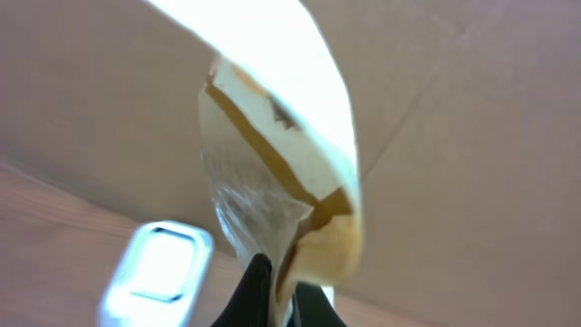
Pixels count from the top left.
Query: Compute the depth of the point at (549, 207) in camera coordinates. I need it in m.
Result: 0.321 metres
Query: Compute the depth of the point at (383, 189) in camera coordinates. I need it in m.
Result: 0.355 metres
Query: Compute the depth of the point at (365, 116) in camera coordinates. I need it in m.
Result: 0.300 metres
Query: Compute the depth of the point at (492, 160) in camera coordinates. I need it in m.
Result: 0.300 metres
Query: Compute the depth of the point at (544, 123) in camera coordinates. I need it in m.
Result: 0.267 metres
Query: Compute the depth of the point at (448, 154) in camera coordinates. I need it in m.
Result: 0.306 metres
